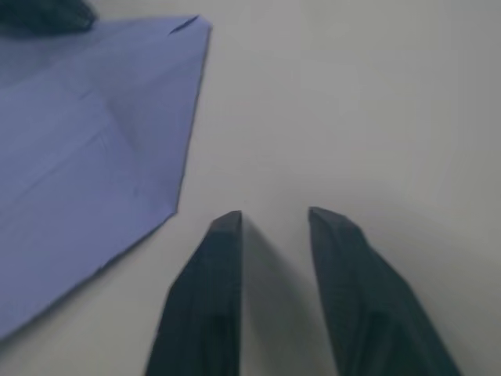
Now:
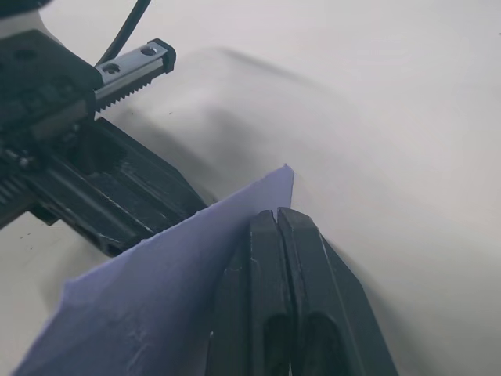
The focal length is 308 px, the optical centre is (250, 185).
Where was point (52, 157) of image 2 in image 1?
out of view
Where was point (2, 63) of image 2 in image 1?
out of view
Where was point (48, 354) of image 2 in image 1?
on the gripper
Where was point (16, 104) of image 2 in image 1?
out of view
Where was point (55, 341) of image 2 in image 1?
on the gripper
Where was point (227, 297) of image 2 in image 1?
on the gripper
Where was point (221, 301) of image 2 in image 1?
on the gripper
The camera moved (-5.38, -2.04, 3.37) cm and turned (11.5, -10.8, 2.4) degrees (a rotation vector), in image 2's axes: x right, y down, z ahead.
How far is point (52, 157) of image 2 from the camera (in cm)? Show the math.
Same point in image 1: out of view, so can't triangulate
Estimated depth ≈ 9.3 cm
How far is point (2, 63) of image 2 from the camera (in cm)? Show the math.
Same point in image 1: out of view, so can't triangulate
Estimated depth ≈ 9.1 cm
